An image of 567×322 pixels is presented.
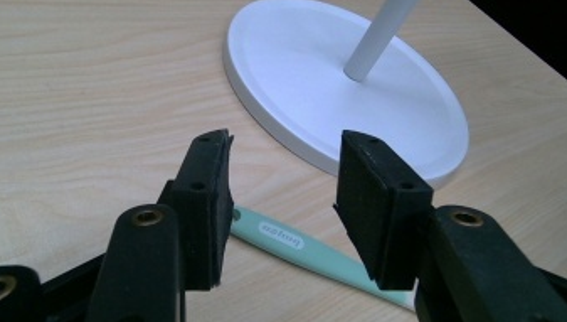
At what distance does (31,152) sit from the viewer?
16.7cm

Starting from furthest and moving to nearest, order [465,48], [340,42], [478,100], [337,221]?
[465,48], [478,100], [340,42], [337,221]

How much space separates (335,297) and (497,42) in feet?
1.567

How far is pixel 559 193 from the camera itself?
0.324 m

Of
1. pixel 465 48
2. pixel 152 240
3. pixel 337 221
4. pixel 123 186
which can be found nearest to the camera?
pixel 152 240

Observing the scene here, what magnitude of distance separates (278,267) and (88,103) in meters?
0.136

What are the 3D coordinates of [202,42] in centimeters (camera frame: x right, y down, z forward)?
(-6.0, -8.8, 26.9)

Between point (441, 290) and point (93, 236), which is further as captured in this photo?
point (93, 236)

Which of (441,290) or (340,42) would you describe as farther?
(340,42)

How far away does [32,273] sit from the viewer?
0.193ft

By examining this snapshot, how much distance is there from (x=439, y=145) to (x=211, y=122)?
0.561 ft

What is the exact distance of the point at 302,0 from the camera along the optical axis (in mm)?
344

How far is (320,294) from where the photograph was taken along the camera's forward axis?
17.9 centimetres

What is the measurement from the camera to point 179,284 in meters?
0.059

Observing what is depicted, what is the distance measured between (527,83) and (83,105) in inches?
19.07

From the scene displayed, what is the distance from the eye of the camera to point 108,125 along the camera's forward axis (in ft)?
0.633

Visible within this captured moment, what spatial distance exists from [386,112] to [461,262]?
0.231 m

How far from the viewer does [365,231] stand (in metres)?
0.091

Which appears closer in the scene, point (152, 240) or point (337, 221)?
point (152, 240)

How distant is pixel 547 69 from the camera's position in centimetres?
51.7

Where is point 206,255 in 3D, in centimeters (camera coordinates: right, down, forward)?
(-1.7, 2.1, 8.1)

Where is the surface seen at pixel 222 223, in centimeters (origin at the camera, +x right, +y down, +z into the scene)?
(-1.5, 1.5, 9.0)

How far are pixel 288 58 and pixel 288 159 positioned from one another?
0.091 meters
